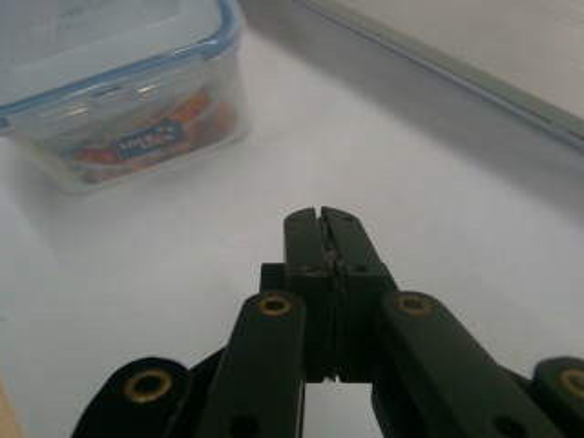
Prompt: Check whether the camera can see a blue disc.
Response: no

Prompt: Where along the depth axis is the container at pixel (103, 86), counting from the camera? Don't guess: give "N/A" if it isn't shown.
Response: roughly 162 mm

